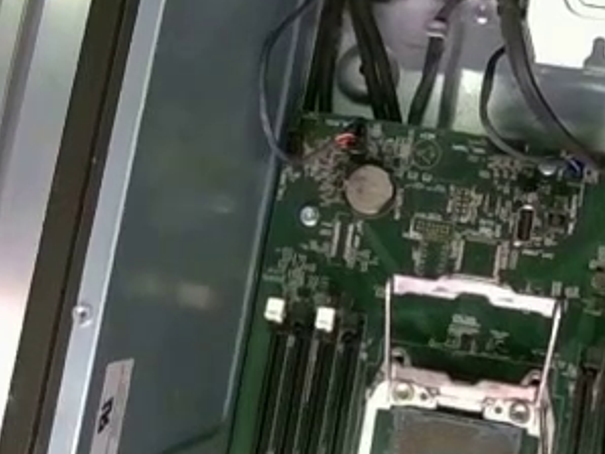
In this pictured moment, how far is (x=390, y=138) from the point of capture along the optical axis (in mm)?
335

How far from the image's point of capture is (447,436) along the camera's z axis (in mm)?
316

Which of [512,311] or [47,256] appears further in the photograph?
[512,311]

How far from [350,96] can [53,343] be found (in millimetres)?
197

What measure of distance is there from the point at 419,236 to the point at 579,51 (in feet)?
0.37

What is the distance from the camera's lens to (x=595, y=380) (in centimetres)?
30.0

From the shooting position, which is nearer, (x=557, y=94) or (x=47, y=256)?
(x=47, y=256)

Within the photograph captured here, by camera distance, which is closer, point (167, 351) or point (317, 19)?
point (167, 351)

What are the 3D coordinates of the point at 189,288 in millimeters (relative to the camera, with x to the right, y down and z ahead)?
(-37, 20, 276)

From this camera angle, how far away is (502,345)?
31.7 centimetres

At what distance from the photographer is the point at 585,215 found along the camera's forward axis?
0.31 meters

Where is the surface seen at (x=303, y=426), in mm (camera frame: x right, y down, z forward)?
(1, 81, 332)

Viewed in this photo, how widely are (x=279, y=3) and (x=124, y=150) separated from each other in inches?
5.43

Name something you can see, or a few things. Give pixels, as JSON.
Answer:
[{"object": "cpu cover", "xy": [474, 305]}]

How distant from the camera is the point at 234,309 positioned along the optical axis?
0.33 meters

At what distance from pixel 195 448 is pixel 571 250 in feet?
0.54

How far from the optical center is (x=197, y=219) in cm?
27.0

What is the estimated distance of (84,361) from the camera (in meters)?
0.20
